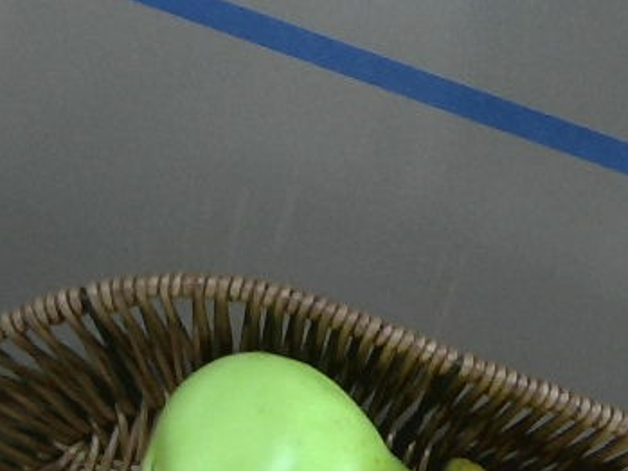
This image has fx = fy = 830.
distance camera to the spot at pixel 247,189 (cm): 27.4
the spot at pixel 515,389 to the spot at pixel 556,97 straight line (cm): 10.3
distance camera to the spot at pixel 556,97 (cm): 27.2
